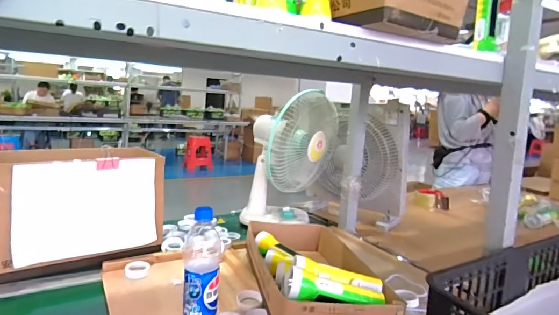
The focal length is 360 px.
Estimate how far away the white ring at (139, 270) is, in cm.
82.8
